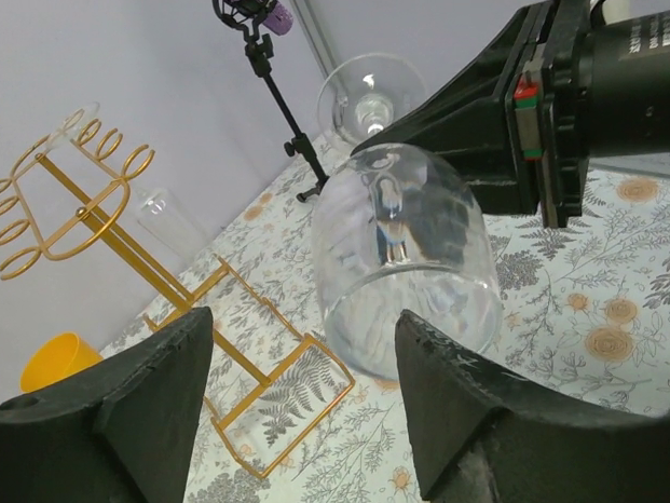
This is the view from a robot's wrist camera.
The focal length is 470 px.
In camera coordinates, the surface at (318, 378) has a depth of 0.565 metres.
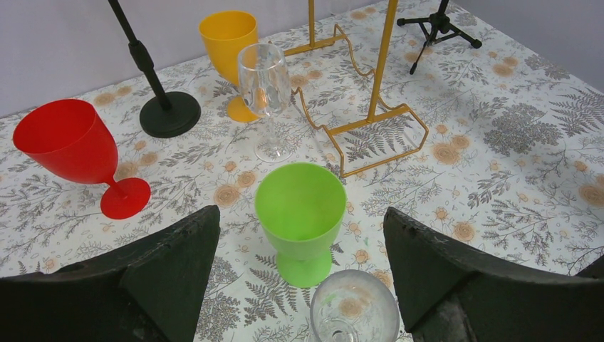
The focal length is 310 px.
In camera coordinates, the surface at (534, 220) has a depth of 0.441 metres.
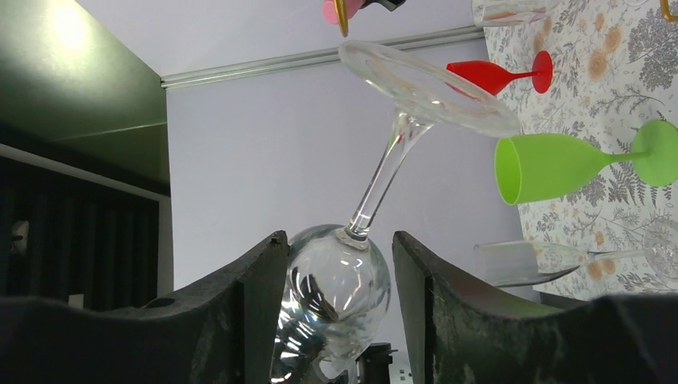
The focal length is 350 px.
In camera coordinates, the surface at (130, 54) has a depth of 1.085 metres.
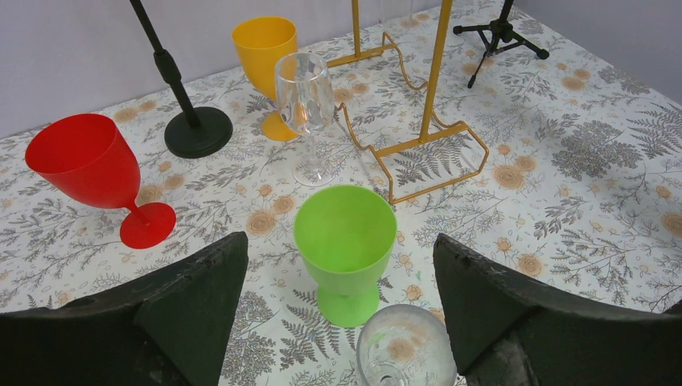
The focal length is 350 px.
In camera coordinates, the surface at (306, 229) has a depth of 0.309 metres.
